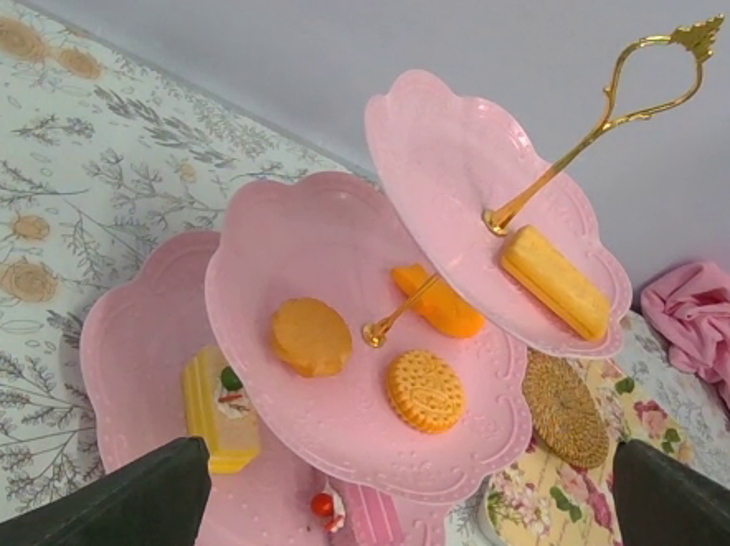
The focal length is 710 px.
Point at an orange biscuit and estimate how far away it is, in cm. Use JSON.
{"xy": [425, 391], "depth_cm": 37.5}
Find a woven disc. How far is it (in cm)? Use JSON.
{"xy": [570, 429], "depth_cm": 62.3}
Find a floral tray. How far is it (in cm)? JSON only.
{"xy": [547, 518], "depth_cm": 56.1}
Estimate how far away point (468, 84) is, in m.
0.619
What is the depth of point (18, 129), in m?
0.441
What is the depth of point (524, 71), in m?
0.614
